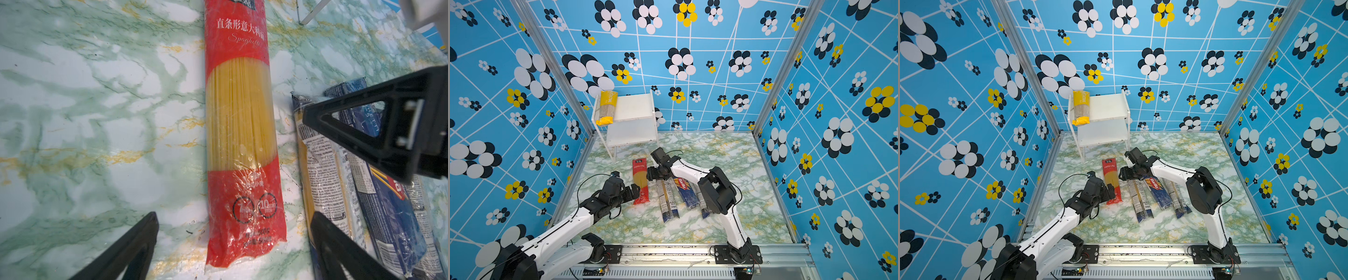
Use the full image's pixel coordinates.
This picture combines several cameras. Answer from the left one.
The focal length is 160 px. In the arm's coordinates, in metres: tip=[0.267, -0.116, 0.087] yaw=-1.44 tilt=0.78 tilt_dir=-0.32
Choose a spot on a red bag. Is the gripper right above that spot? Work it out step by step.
Red bag: pixel (239, 121)
Where the gripper would land: (205, 199)
Error right in the picture ≈ 0.027 m
Error up in the picture ≈ 0.070 m
Picture right, in the arm's axes = (cos(yaw), sin(yaw)) = (cos(-1.44), sin(-1.44)) = (0.130, -0.991)
Picture up, in the arm's axes = (-sin(yaw), cos(yaw)) = (0.991, 0.130)
Move = error right * picture right + error up * picture up = 0.027 * (0.130, -0.991) + 0.070 * (0.991, 0.130) = (0.073, -0.018) m
New position = tip + move = (0.267, -0.116) + (0.073, -0.018) = (0.340, -0.134) m
Length of the move = sqrt(0.073^2 + (-0.018)^2) = 0.075 m
Lined up (within 0.02 m)? 0.075 >= 0.02, so no
